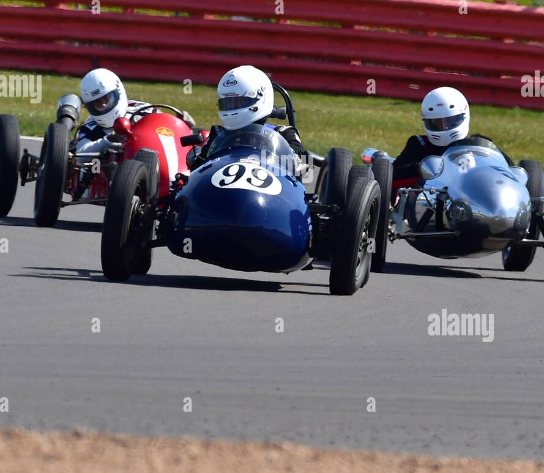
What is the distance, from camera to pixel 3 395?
1111 cm

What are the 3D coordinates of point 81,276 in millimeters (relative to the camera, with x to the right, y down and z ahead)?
(-1012, 214, 16304)

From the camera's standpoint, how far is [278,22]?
33.1 meters

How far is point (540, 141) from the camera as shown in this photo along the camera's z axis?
99.0 ft

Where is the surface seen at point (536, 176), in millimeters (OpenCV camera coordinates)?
(1684, -382, 19570)

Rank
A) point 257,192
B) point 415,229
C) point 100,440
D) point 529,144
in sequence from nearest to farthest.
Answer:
point 100,440 → point 257,192 → point 415,229 → point 529,144

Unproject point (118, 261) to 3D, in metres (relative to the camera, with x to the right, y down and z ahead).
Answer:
(-0.79, 0.13, 15.83)

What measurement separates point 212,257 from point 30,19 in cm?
1823

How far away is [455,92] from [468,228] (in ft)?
7.43

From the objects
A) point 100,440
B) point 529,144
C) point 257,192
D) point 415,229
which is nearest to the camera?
point 100,440

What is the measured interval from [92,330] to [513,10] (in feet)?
62.6

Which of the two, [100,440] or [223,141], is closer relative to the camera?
[100,440]

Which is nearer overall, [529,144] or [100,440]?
[100,440]

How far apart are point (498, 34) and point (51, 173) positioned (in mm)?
13350

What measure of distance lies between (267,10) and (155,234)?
53.3 ft

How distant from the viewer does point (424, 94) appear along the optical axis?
106ft

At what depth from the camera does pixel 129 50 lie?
33.4 m

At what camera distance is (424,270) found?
18.9 meters

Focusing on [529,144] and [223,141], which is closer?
[223,141]

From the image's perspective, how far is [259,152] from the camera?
16.5m

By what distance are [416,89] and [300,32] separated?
1.38 metres

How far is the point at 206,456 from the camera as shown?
9753 mm

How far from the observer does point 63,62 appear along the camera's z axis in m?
33.5
